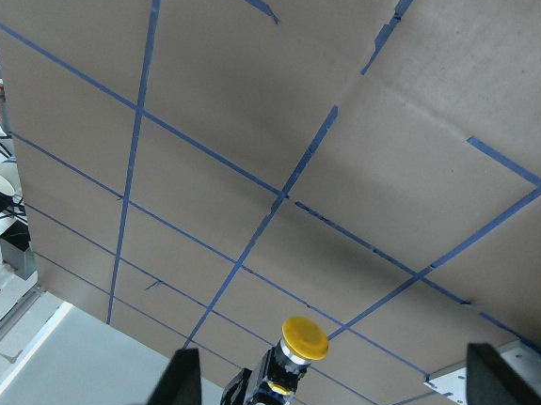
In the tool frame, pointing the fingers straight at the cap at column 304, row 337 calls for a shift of 7 mm to the left and 112 mm down.
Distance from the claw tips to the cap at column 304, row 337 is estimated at 288 mm.
